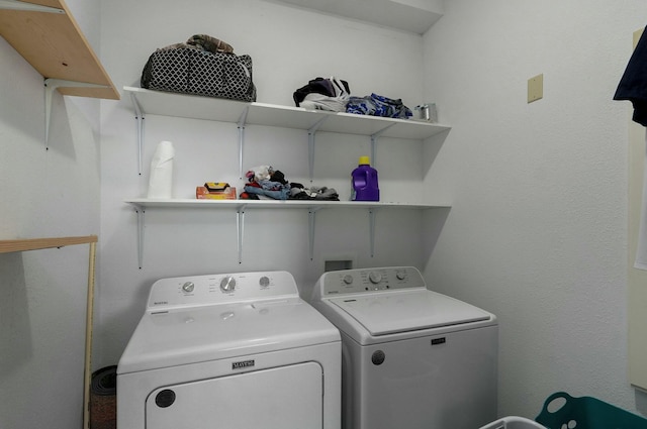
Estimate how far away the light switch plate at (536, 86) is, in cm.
158.5
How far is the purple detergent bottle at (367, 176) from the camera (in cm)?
221.1
